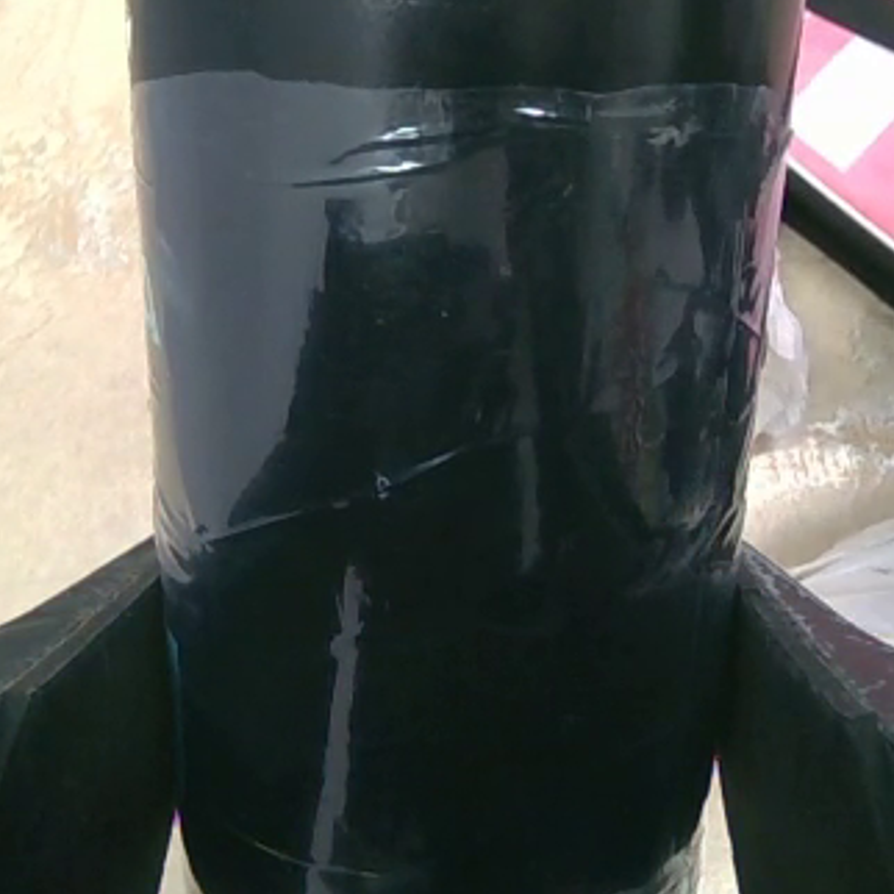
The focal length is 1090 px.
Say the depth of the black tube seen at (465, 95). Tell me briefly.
Maybe 8.2cm.
